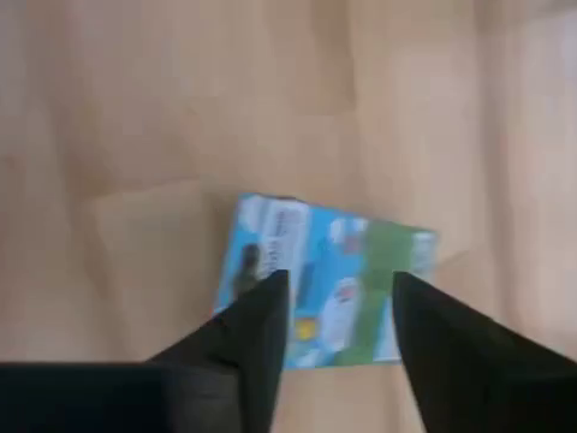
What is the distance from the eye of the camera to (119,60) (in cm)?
14.8

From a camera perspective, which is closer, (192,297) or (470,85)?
(192,297)

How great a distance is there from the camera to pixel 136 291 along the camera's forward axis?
0.517 feet

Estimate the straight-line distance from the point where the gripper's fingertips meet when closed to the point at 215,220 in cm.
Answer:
8.2

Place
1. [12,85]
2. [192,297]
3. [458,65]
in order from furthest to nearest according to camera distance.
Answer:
[458,65], [192,297], [12,85]

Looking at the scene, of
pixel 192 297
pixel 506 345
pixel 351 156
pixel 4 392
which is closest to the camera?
pixel 4 392

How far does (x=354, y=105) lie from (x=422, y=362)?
152 mm

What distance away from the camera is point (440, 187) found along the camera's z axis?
245 millimetres

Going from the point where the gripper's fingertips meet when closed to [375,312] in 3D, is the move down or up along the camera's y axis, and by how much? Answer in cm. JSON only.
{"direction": "down", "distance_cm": 2.7}

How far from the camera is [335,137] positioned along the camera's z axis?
0.657ft

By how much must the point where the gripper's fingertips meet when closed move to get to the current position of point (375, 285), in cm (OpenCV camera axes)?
(2.5, 1.4, 7.5)

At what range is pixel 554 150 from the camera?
31.8 cm

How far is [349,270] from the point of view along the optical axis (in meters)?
0.174

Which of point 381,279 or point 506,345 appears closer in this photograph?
point 506,345

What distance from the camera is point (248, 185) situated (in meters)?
0.178

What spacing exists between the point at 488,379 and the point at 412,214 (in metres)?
0.183

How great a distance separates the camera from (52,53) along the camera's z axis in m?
0.138

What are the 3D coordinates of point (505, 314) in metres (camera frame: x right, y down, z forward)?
(0.172, 0.078, 0.297)

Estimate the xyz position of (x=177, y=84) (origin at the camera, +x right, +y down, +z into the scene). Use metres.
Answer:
(-0.044, -0.053, 0.159)

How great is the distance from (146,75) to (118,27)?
0.018 meters

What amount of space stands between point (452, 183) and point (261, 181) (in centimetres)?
14.0

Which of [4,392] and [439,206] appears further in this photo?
[439,206]

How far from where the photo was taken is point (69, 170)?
143 mm

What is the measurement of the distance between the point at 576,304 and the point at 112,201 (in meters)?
0.419

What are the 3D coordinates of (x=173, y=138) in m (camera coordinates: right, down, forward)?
(-0.046, -0.031, 0.160)

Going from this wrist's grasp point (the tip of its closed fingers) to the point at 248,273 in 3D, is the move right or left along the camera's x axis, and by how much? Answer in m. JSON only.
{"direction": "left", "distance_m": 0.032}

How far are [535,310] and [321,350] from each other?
0.819 ft
